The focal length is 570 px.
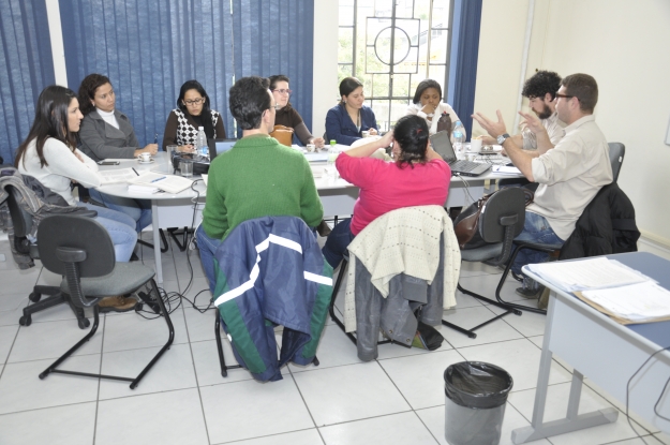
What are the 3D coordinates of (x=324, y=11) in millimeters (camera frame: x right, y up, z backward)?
(-92, 1817, -4895)

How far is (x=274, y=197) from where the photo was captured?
90.4 inches

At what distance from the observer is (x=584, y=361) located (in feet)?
6.41

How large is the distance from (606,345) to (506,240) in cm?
112

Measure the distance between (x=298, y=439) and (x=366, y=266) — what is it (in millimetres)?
755

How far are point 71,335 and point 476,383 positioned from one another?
6.58ft

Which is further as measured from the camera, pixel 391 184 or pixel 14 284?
pixel 14 284

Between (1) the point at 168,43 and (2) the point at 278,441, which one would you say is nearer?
(2) the point at 278,441

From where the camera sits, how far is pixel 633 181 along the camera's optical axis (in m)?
4.48

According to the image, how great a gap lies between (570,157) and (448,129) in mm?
1372

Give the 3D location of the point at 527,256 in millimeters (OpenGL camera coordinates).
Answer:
(1168, -208, -3441)

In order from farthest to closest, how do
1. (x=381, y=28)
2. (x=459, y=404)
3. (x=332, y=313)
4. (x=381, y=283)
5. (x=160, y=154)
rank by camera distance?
(x=381, y=28)
(x=160, y=154)
(x=332, y=313)
(x=381, y=283)
(x=459, y=404)

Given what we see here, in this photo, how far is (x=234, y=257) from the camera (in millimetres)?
2191

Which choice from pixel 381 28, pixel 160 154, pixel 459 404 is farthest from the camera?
pixel 381 28

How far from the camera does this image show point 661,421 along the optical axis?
1665 millimetres

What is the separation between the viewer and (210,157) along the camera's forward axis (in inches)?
130

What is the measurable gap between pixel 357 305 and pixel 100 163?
2042 millimetres

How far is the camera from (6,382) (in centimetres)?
248

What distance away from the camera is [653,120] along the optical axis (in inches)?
168

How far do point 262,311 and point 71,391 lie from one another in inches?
35.7

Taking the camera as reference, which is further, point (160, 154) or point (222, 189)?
point (160, 154)

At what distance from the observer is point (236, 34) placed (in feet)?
15.3

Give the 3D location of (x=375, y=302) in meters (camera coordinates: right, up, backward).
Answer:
(0.19, -0.37, -2.59)
